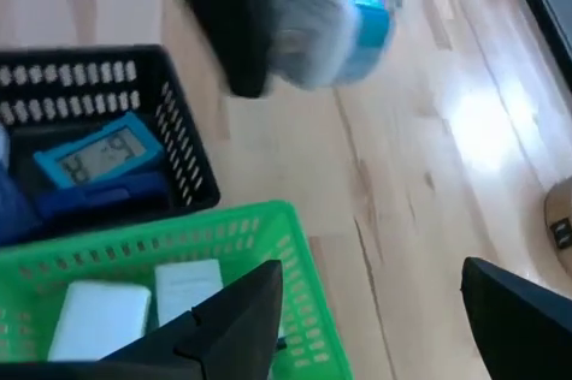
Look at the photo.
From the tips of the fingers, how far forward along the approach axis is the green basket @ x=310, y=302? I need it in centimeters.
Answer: 9.3
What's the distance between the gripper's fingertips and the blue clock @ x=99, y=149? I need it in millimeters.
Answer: 216
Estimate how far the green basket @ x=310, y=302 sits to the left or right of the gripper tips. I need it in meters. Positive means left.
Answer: 0.029
